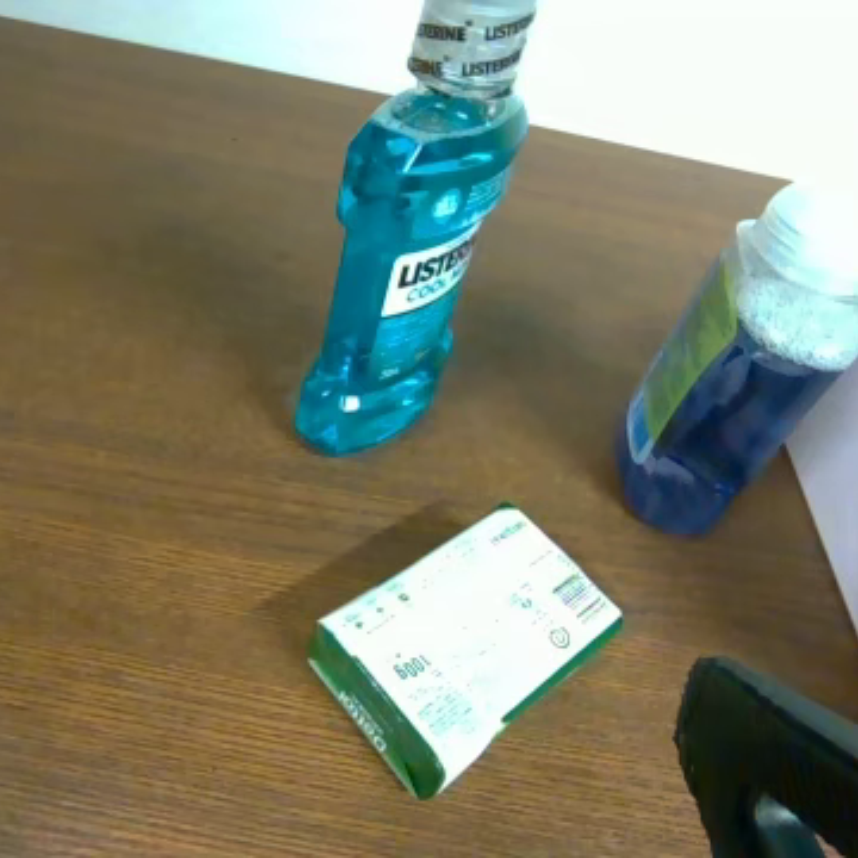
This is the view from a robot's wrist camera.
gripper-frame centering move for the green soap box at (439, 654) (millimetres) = 35 right, 86 down
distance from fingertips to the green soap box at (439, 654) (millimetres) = 140
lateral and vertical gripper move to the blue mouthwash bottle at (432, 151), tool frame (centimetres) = 3 right, 5 up
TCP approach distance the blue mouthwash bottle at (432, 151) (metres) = 0.17
